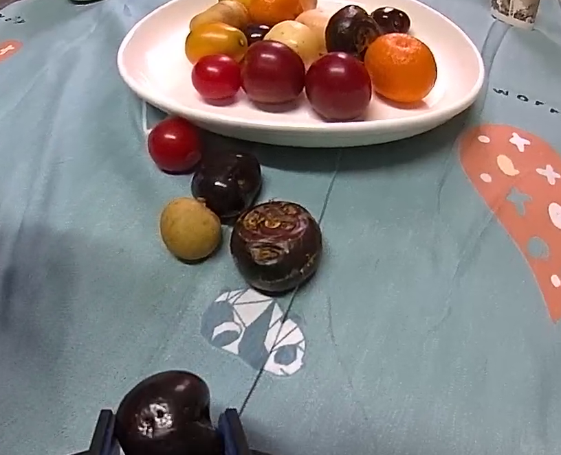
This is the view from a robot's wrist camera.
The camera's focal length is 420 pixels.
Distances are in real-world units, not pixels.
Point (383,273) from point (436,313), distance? 1.2 in
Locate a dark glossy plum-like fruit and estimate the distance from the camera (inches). (168,436), 3.6 in
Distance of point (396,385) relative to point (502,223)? 4.4 in
